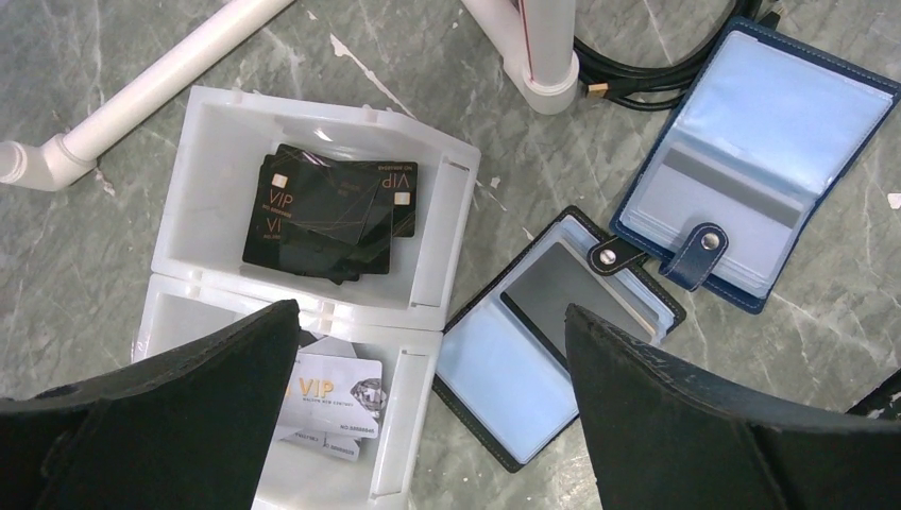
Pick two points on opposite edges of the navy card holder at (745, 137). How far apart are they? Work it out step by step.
Real span ≈ 16.1 cm
Opposite edges: (676, 283), (819, 51)
Span in pixels = √((819 − 676)² + (283 − 51)²) = 273 px
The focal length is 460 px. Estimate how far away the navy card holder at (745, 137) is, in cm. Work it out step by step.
Depth = focal length × real span ÷ span in pixels = 460 × 16.1 ÷ 273 = 27.1 cm
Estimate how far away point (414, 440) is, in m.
0.29
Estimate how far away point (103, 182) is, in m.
0.39
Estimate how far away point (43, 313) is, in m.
0.40
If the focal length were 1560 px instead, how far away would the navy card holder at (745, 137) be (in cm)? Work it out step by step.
Depth = focal length × real span ÷ span in pixels = 1560 × 16.1 ÷ 273 = 92.0 cm
